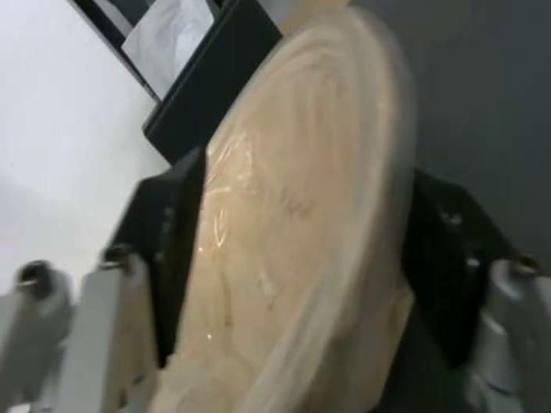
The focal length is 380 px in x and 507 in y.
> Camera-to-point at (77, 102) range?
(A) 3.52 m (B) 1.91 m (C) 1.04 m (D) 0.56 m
(D)
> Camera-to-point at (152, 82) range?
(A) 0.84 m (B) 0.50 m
(B)
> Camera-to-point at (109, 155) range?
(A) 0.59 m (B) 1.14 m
(A)
